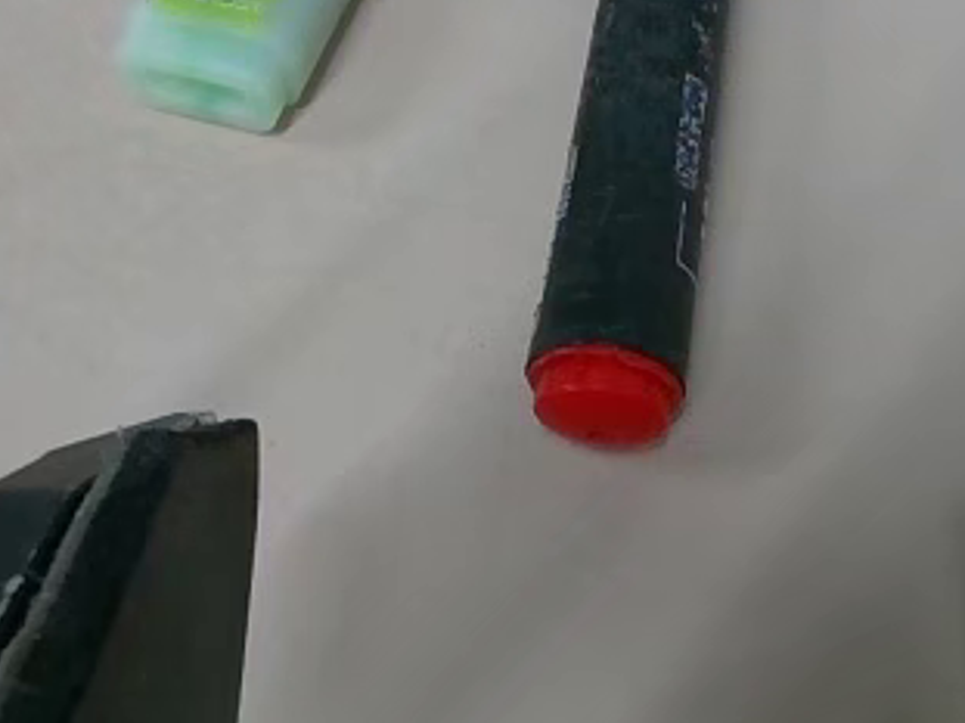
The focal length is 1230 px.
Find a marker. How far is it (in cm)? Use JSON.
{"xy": [646, 181], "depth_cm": 13.1}
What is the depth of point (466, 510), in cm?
12.9
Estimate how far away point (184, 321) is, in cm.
14.2
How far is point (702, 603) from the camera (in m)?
0.123
